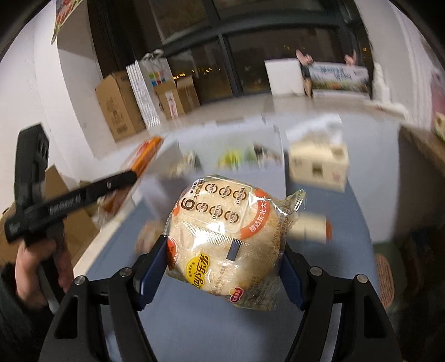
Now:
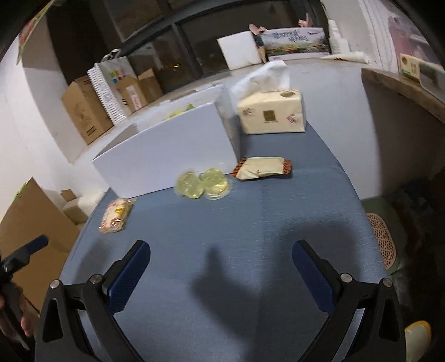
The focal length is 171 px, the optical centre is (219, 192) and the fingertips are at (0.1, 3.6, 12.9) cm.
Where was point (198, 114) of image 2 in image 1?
[267, 174]
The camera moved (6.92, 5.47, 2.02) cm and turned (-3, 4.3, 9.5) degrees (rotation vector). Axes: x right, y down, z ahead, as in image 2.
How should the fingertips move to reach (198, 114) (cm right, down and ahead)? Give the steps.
Same point in image 1: (267, 174)
Lens distortion: small
Corrected for the turn = (267, 174) rotated by (3, -4.3, -9.5) degrees = (249, 159)
Shift in x = 249 − 198 = 51 px
Pixels from centre = 249 − 219 = 30 px
Depth = (focal length × move right − pixels from centre × move ahead) ÷ shift = (171 × 6.92 − 30 × 2.02) ÷ 51 = (1183.32 − 60.6) ÷ 51 = 1122.72 ÷ 51 = 22.0 cm
Right of the camera ≈ -2.9 cm
Down from the camera ≈ -11.0 cm
Offset = (right, down, depth) − fingertips = (-2.9, -11.0, 22.0) − (0.1, 3.6, 12.9) = (-3.0, -14.6, 9.1) cm
Between the fingers? no
